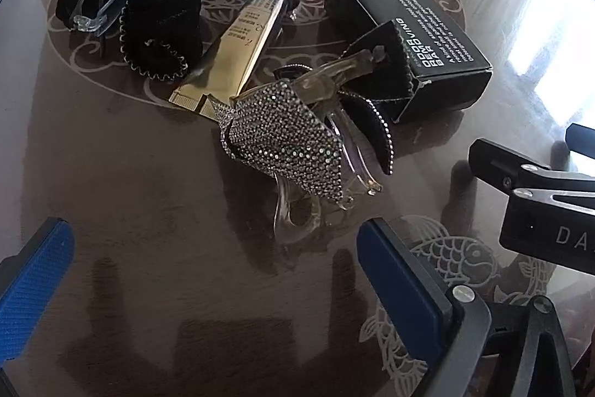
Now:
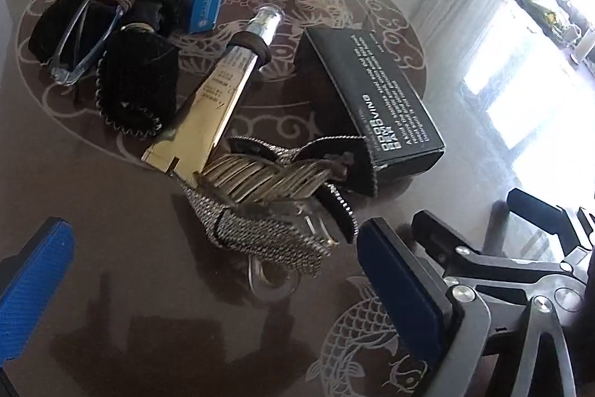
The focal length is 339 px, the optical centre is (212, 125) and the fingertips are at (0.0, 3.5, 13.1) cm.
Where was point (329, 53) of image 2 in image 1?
out of view
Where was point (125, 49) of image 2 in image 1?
out of view
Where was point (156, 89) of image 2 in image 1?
[178, 22]
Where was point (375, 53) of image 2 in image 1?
out of view
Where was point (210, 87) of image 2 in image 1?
[237, 27]
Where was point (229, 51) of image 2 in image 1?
out of view
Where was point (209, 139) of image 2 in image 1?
[238, 75]
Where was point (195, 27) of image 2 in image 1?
out of view
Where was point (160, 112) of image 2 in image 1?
[185, 51]
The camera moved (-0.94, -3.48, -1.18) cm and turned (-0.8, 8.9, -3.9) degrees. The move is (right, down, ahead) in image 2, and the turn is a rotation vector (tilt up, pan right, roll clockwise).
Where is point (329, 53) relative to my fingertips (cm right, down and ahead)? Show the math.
Same point in image 1: out of view, so can't triangulate
Depth by eye ≈ 19.2 cm
Right of the camera ≈ 7.0 cm
Down from the camera ≈ -4.3 cm
Offset = (right, down, depth) − fingertips = (7.0, -4.3, 19.2) − (0.0, 3.5, 13.1) = (7.0, -7.8, 6.1) cm
Between the fingers? no
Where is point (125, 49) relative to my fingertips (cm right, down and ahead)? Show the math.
Same point in image 1: out of view, so can't triangulate
Depth by eye ≈ 15.7 cm
Right of the camera ≈ -4.2 cm
Down from the camera ≈ -3.7 cm
Offset = (right, down, depth) − fingertips = (-4.2, -3.7, 15.7) − (0.0, 3.5, 13.1) = (-4.2, -7.2, 2.6) cm
Between the fingers? no
